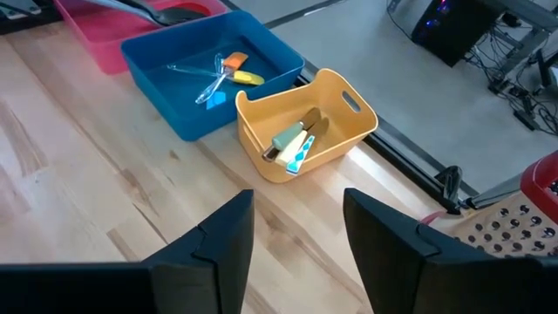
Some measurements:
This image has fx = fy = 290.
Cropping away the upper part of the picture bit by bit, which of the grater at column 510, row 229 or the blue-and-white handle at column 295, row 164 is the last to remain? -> The grater.
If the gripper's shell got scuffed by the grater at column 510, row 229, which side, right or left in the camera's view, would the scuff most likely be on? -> Right.
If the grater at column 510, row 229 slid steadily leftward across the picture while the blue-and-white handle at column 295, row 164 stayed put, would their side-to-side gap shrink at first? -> Yes.
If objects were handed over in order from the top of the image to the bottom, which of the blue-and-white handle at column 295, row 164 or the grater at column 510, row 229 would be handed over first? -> The blue-and-white handle.
